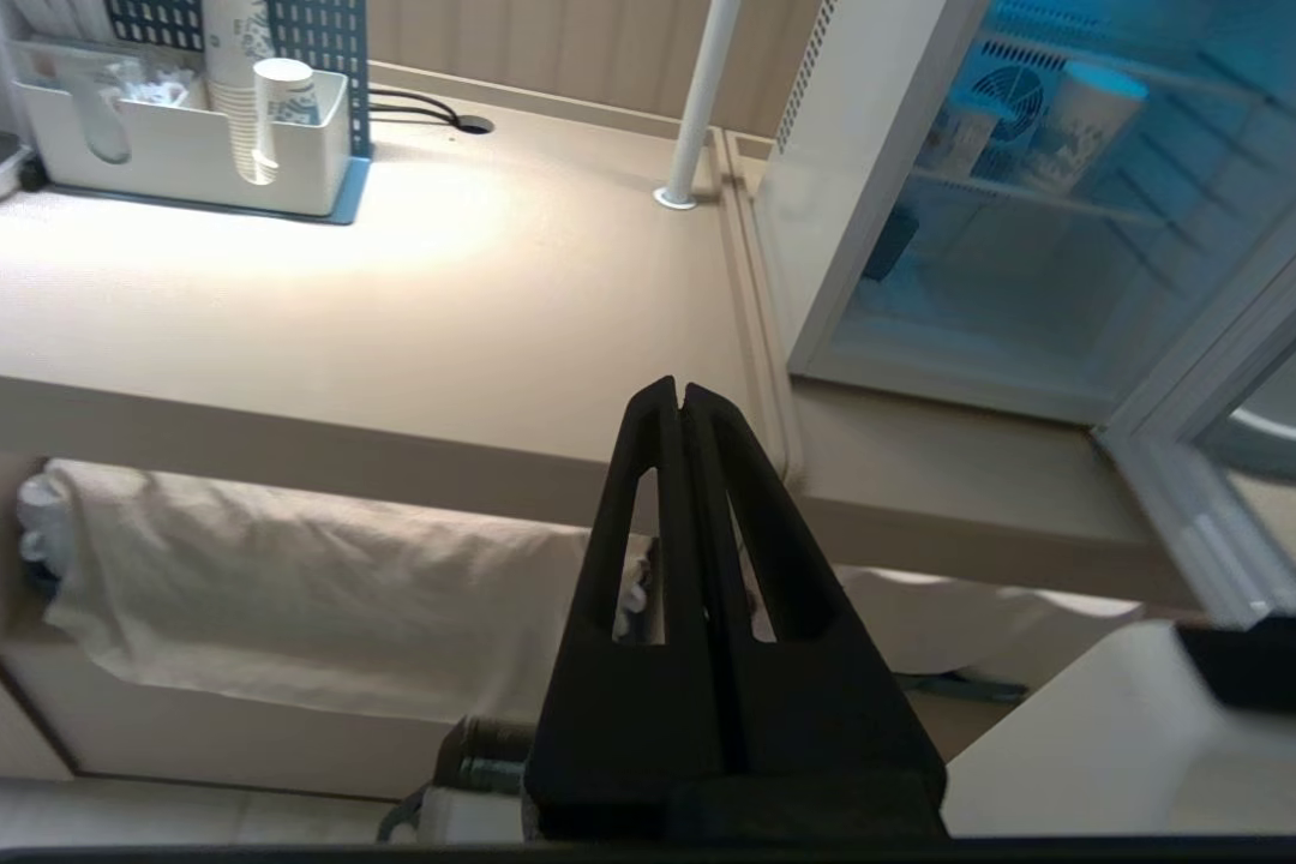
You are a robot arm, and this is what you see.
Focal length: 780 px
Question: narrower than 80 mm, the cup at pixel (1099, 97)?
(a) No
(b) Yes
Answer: b

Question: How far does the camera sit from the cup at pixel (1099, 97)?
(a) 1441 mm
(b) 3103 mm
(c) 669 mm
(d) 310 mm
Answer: c

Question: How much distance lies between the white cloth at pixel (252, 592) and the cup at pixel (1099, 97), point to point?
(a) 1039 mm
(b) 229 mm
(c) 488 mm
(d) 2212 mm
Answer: a

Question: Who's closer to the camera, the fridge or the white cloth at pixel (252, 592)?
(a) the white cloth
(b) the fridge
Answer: b

